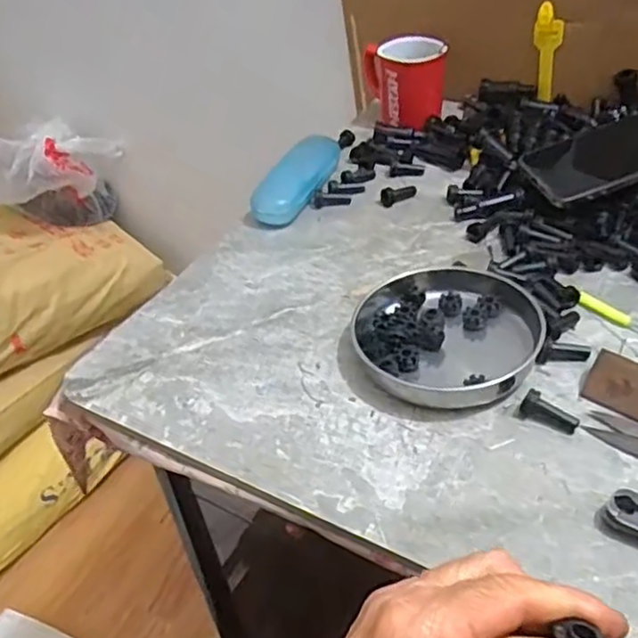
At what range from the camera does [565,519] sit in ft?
1.342

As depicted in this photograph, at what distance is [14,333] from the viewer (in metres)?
1.168

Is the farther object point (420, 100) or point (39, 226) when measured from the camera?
point (39, 226)

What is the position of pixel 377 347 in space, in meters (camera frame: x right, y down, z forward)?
(0.045, 0.021, 0.515)

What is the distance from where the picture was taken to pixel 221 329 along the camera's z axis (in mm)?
570

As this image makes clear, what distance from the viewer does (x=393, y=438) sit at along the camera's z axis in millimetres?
466

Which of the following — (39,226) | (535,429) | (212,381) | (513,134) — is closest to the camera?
(535,429)

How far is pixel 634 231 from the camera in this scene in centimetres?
61.8

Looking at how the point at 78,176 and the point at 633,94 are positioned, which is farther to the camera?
the point at 78,176

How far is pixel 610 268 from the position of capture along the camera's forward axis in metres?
0.586

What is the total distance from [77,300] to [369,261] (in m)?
0.804

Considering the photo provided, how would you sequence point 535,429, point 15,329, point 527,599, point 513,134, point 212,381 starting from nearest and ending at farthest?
point 527,599
point 535,429
point 212,381
point 513,134
point 15,329

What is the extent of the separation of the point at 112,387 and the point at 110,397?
12 mm

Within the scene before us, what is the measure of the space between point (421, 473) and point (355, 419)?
0.064 m

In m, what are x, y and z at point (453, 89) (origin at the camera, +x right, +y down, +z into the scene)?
(0.175, -0.298, 0.876)

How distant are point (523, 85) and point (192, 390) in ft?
1.905

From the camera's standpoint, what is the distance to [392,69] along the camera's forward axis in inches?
31.32

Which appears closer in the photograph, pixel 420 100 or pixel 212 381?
pixel 212 381

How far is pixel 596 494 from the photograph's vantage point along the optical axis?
16.58 inches

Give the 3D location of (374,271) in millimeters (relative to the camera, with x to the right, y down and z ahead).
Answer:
(51, -44, 615)

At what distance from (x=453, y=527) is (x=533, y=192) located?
36.4 cm

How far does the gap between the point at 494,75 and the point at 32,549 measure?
118.0 centimetres

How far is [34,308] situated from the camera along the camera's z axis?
1.192 metres
